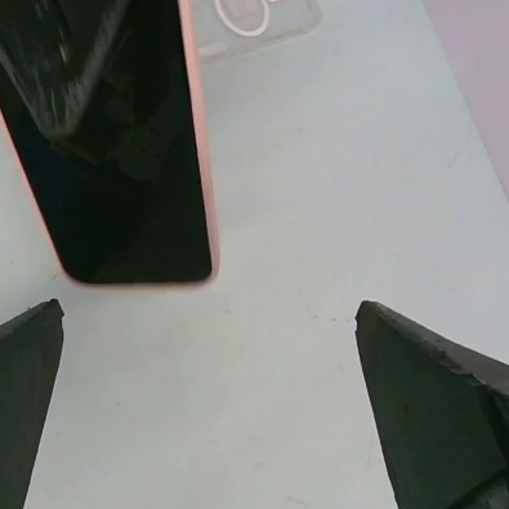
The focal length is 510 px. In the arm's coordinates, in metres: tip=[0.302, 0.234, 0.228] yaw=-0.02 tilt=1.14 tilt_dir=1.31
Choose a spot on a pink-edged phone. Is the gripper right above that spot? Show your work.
Pink-edged phone: at (83, 28)
Where the gripper would land: (70, 336)
Offset right in the image: about -0.039 m (as if seen from straight overhead; perspective puts the point's pixel right of the landing spot)
Offset up in the image: about 0.087 m
Image right, in the arm's axes = (cos(yaw), sin(yaw)) = (cos(-0.02), sin(-0.02)) = (1.000, -0.020)
Image up, in the arm's axes = (-sin(yaw), cos(yaw)) = (0.020, 1.000)
Move = offset right * image right + offset up * image up = -0.039 * (1.000, -0.020) + 0.087 * (0.020, 1.000) = (-0.037, 0.088) m
Target = tip + move = (0.302, 0.234) + (-0.037, 0.088) = (0.265, 0.322) m
Length of the move = sqrt((-0.037)^2 + 0.088^2) = 0.095 m
Lined up (within 0.02 m)? 0.095 >= 0.02, so no
